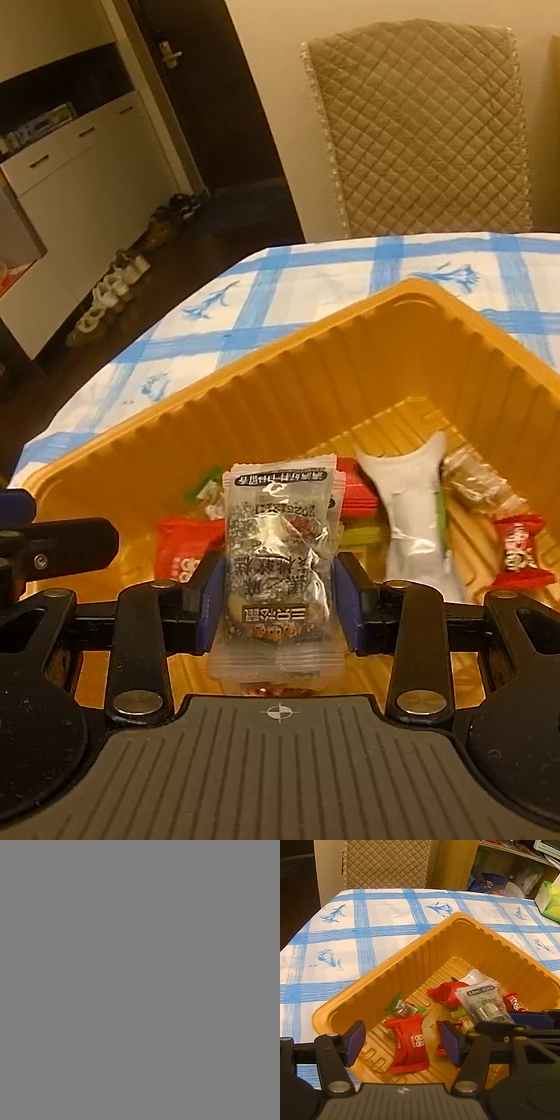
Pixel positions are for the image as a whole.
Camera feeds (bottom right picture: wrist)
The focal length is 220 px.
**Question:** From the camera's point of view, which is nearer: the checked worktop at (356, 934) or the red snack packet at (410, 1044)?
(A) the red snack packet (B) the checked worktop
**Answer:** A

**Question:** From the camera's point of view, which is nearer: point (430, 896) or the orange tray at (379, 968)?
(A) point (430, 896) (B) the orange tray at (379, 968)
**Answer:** B

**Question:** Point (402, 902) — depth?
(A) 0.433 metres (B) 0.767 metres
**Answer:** A

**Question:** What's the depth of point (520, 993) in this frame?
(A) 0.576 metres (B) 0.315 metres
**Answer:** B

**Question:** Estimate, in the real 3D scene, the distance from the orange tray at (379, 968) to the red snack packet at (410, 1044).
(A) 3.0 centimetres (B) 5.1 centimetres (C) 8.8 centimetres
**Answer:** C

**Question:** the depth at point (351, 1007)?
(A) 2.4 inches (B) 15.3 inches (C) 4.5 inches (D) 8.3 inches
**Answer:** D

